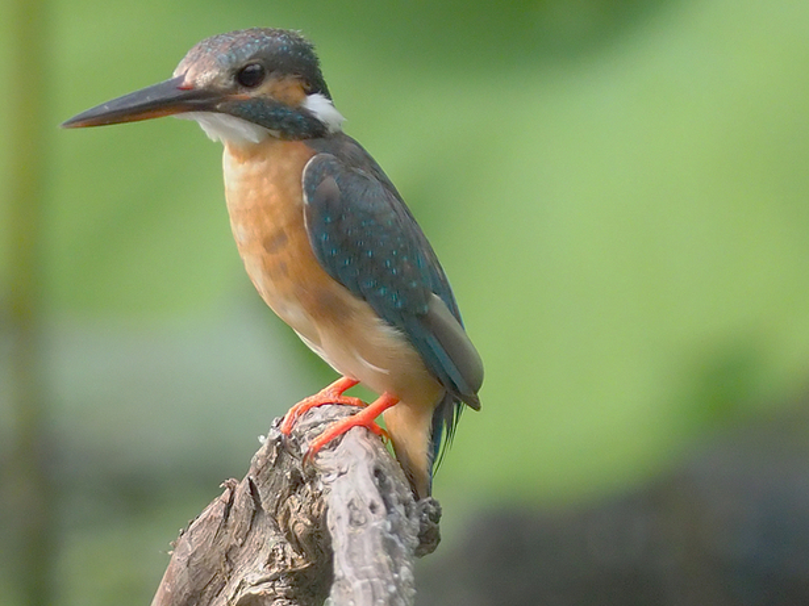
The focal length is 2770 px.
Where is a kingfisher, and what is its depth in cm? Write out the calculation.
Pixel: (324, 238)
Opposite edges: (201, 42), (445, 443)
Size in the image = sqrt((445 - 201)^2 + (443 - 42)^2) = 469 px
True size: about 12.3 cm
Distance from the camera = focal length * true size / size in the image = 2770 * 12.3 / 469 = 72.6 cm
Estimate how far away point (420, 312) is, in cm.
73.1
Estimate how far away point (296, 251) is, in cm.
72.6
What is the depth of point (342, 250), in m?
0.724
